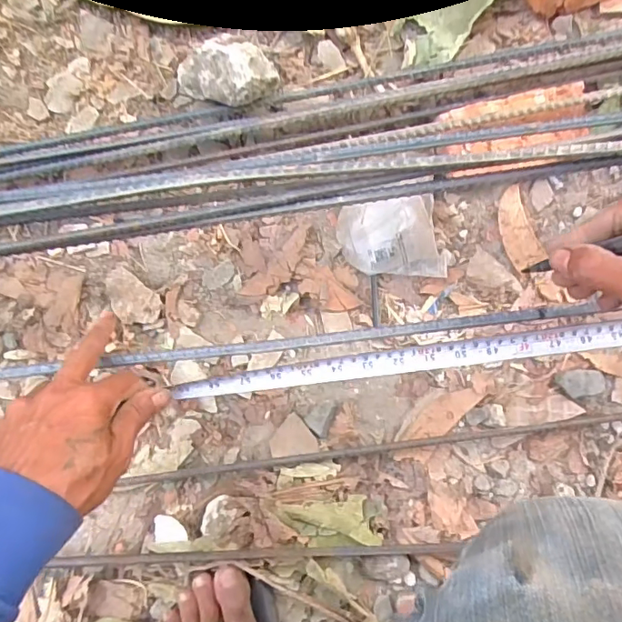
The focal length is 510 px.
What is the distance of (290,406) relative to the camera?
0.552m

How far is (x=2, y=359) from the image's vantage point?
54.8 cm

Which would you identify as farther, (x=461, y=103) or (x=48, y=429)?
(x=461, y=103)

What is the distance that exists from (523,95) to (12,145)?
56.1cm

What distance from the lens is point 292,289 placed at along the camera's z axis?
566 mm

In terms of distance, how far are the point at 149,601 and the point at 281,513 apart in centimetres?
16.2

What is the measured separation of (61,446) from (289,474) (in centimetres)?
26.0

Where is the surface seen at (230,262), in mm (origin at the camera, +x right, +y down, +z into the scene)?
(-91, -55, 570)

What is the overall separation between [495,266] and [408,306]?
0.107 meters

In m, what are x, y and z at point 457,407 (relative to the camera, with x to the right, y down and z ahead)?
(0.161, 0.106, 0.553)

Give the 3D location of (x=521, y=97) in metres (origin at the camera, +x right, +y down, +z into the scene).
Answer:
(0.226, -0.229, 0.543)

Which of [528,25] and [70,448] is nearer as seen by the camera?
[70,448]

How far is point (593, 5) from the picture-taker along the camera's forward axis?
22.97 inches

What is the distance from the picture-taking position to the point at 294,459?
53.4 cm

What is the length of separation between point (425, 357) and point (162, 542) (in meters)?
0.341

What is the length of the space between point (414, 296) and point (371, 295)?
1.90 inches

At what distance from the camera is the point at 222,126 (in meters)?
0.534

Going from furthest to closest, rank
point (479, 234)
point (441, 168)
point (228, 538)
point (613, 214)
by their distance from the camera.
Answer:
point (479, 234) > point (228, 538) > point (441, 168) > point (613, 214)

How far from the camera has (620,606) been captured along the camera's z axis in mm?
141

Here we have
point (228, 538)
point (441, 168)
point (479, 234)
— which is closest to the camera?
point (441, 168)

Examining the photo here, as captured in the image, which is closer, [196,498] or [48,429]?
[48,429]

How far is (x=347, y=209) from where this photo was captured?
572mm

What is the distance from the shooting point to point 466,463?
0.547 m
